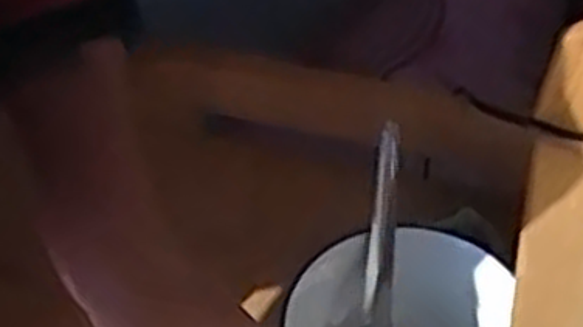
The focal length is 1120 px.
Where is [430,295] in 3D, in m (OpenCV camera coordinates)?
(0.072, 0.069, 0.583)

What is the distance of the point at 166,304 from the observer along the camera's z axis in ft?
1.365

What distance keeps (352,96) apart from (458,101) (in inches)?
2.51

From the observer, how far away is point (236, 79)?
660 millimetres

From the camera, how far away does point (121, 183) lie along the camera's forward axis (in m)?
0.425

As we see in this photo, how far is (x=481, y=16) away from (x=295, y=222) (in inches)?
15.64

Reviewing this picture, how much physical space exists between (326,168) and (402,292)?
12.1 centimetres

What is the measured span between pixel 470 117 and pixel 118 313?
0.274 meters

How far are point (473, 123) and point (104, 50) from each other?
260 millimetres

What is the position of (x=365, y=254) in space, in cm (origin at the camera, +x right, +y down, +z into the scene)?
(3.8, 4.7, 57.0)

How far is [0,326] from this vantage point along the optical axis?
0.626 m

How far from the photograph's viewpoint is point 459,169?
2.243 ft

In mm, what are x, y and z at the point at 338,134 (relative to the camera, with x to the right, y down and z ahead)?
(28, -17, 667)

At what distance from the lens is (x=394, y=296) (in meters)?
0.585

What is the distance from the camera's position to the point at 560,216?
575 mm

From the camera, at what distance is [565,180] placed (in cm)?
58.6

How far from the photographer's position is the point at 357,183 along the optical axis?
677mm

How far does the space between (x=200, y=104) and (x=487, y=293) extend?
21.3cm
